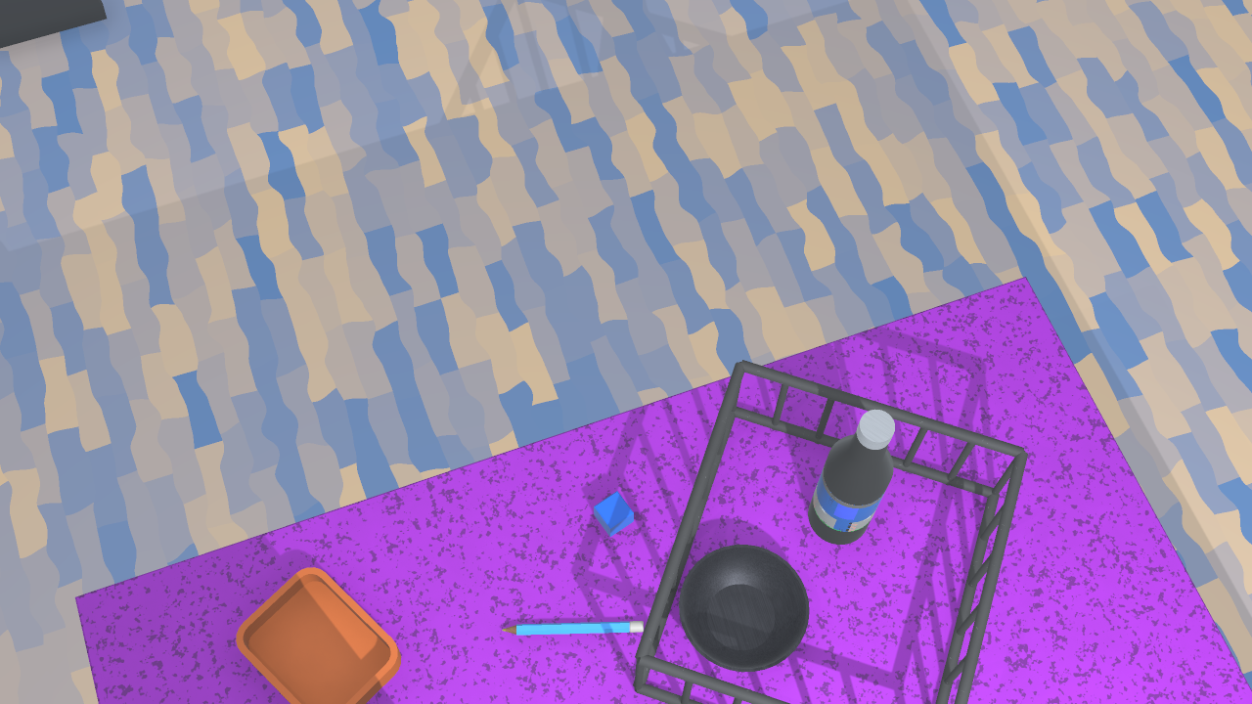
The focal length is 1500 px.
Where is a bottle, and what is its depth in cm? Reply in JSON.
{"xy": [853, 480], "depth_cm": 131.7}
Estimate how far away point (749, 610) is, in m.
1.421
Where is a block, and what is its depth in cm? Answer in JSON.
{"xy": [613, 513], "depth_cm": 143.6}
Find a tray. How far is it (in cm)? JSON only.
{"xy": [318, 643], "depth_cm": 140.3}
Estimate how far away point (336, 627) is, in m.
1.410
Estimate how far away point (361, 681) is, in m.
1.389
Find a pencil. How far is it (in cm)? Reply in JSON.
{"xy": [576, 628], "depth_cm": 140.6}
